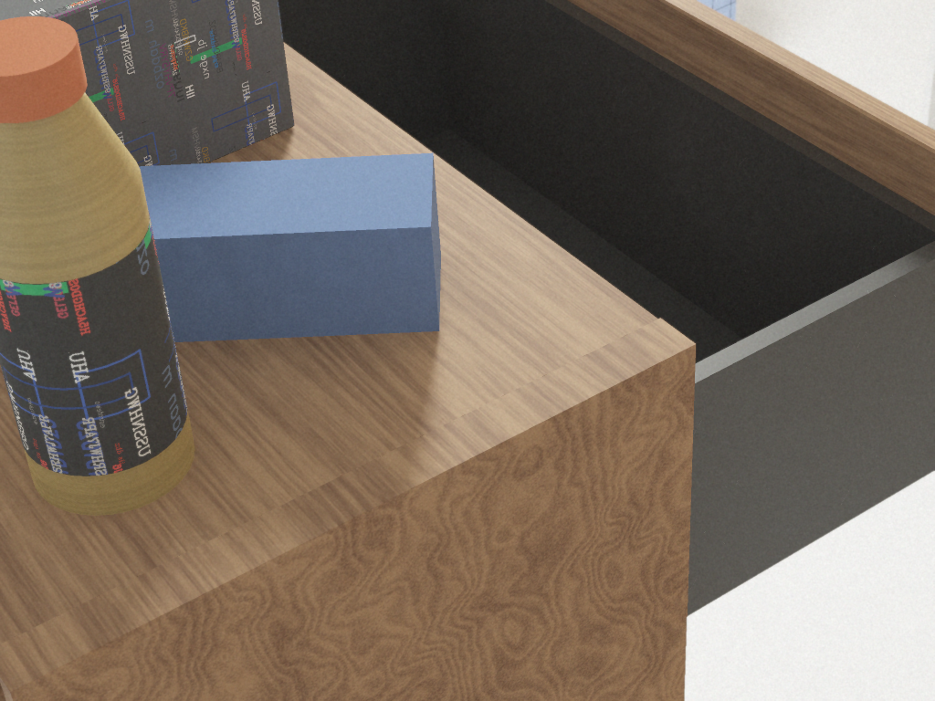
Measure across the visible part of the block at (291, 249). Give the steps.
True size ≈ 5.7 cm
Endpoints: (287, 160), (295, 337)
Size in pixels = √((295 - 287)² + (337 - 160)²) = 177 px
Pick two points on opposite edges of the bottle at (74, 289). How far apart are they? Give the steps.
True size ≈ 14.1 cm
Endpoints: (21, 17), (119, 512)
Size in pixels = √((119 - 21)² + (512 - 17)²) = 505 px
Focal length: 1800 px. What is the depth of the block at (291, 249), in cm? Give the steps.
Distance = focal length · true size / size in pixels = 1800 · 5.7 / 177 = 58.0 cm
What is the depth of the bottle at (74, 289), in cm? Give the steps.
Distance = focal length · true size / size in pixels = 1800 · 14.1 / 505 = 50.3 cm
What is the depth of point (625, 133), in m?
0.82
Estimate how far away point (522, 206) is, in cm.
89.6
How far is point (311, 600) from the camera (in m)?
0.51
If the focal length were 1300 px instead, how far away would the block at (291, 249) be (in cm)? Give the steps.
Distance = focal length · true size / size in pixels = 1300 · 5.7 / 177 = 41.9 cm
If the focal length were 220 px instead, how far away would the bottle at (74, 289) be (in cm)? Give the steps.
Distance = focal length · true size / size in pixels = 220 · 14.1 / 505 = 6.1 cm
